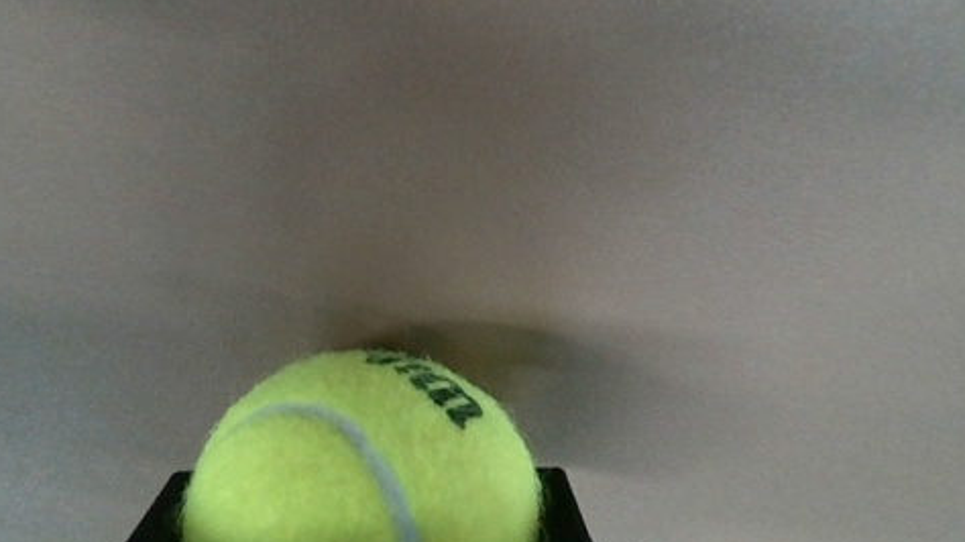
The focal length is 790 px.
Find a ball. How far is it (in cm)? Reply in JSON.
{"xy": [363, 512], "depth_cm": 11.5}
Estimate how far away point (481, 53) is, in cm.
13.1
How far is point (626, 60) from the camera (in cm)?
12.9
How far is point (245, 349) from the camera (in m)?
0.164
